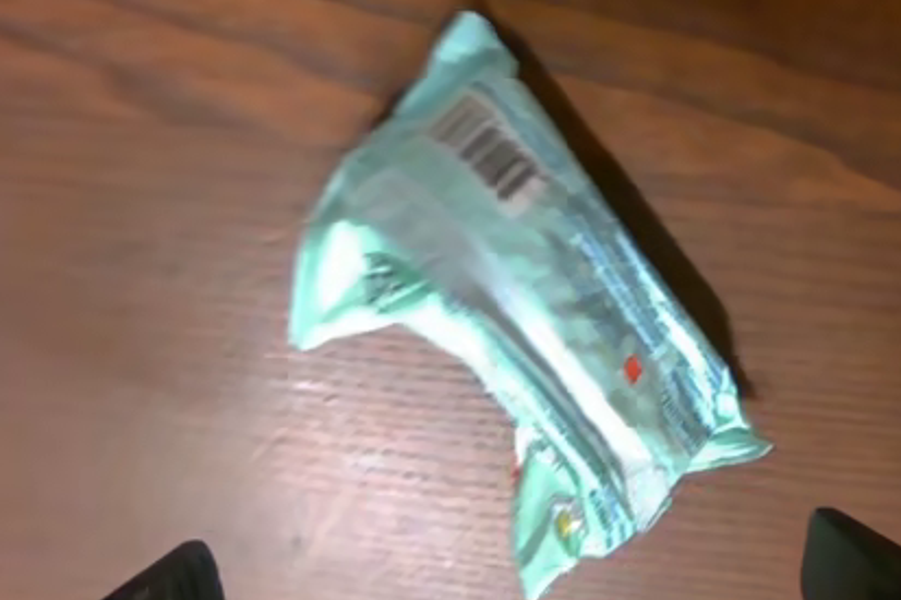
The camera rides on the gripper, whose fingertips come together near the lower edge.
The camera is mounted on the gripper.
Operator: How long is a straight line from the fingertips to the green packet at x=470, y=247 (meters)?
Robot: 0.070 meters
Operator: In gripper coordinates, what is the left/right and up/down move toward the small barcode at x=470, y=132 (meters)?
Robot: left 0.005 meters, then up 0.047 meters
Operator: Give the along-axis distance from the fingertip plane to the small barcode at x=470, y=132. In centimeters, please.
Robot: 7.9 centimeters
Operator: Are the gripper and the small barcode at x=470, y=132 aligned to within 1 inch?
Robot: no
